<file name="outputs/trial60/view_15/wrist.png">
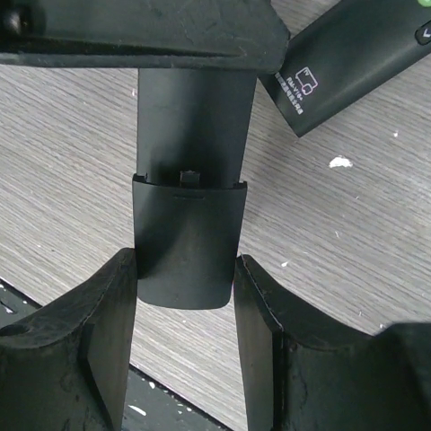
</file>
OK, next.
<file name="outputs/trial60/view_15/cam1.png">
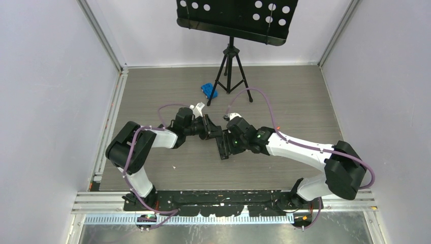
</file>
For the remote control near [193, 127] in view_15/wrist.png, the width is four centimetres.
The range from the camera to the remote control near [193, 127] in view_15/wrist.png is twelve centimetres.
